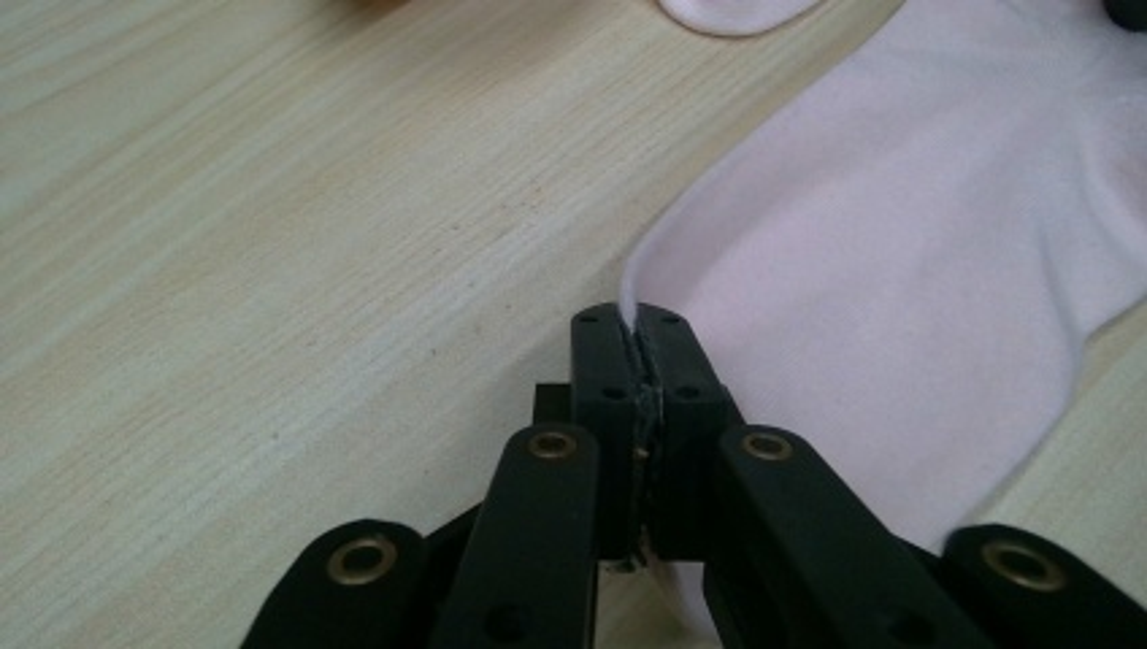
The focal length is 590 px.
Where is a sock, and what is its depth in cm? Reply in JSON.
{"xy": [894, 260], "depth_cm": 10.9}
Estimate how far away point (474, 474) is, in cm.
11.1
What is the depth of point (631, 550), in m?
0.079
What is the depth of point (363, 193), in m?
0.134
